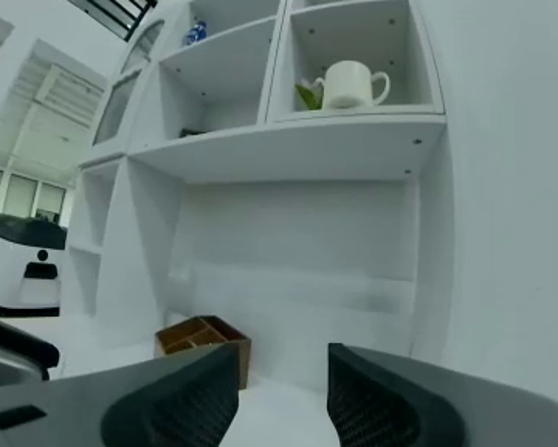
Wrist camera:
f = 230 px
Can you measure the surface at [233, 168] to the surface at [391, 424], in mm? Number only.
578
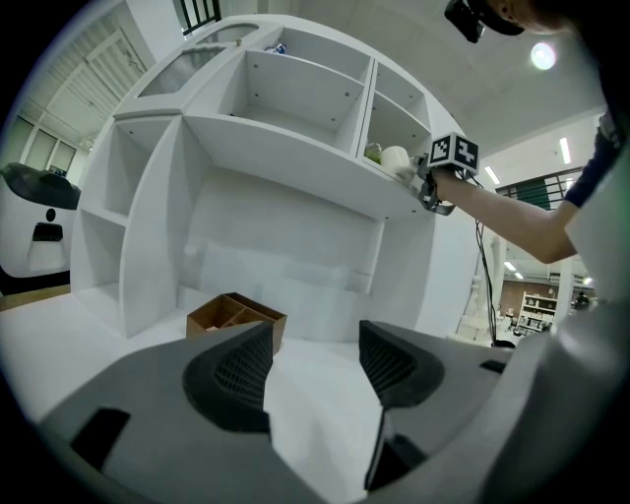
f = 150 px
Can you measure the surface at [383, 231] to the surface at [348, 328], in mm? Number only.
409
